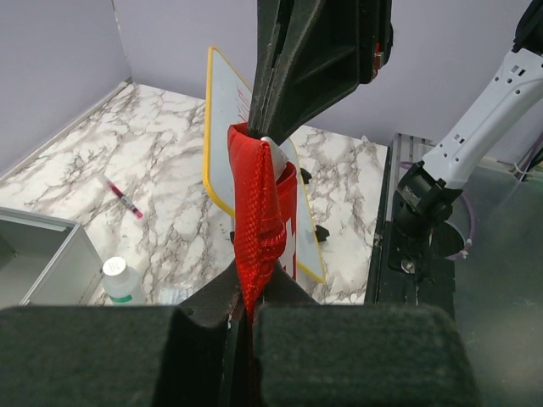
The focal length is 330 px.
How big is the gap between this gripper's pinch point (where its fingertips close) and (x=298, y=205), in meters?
0.44

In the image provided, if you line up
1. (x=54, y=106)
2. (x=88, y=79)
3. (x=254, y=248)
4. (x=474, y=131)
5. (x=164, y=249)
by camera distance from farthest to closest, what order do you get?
(x=88, y=79) > (x=54, y=106) > (x=164, y=249) > (x=474, y=131) > (x=254, y=248)

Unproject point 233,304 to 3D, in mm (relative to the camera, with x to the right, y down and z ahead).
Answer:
(-10, 23, 80)

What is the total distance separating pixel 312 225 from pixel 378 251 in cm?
12.9

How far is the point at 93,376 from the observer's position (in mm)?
29

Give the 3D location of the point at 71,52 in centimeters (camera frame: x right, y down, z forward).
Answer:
(-45.1, -34.6, 73.1)

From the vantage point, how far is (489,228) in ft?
2.15

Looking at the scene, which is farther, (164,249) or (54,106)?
(54,106)

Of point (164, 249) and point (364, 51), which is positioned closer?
point (364, 51)

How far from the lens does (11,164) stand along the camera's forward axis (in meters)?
0.66

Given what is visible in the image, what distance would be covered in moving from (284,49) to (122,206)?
0.55 meters

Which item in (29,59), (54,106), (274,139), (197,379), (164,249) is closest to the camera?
(197,379)

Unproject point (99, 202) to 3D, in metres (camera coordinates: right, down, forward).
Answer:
(-0.329, -0.010, 0.622)

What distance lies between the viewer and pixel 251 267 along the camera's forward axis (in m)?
0.09

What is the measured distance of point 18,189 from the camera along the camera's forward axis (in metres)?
0.63

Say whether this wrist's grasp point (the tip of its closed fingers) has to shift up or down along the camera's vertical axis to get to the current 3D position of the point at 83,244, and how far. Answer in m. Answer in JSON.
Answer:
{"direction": "down", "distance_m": 0.032}

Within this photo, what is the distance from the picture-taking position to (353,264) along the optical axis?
57.7 cm

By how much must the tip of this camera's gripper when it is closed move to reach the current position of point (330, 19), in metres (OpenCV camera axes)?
(0.038, -0.122, 0.032)

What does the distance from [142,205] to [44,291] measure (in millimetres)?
257

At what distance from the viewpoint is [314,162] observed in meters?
0.75

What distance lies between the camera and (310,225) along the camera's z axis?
582 mm

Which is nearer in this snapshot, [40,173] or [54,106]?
[40,173]

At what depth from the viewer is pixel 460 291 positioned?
0.56 m

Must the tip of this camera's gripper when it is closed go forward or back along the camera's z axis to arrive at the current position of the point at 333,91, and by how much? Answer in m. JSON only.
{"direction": "forward", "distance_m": 0.051}

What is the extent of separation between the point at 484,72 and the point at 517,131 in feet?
0.53

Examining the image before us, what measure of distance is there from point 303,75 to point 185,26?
76.4cm

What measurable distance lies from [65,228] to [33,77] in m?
0.41
